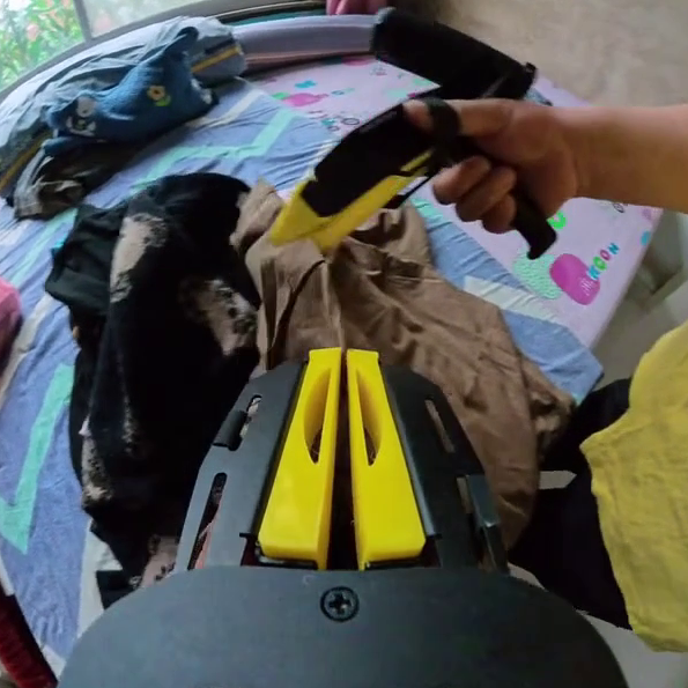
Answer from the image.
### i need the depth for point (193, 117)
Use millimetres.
Maybe 789 millimetres.

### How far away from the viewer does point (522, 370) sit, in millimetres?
Estimated at 406 millimetres.

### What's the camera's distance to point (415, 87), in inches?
Its depth is about 41.6 inches.

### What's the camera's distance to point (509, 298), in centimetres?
About 49.3 centimetres.

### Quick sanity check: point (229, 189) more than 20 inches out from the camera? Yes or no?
No.

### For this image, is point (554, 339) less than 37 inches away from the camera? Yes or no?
Yes.

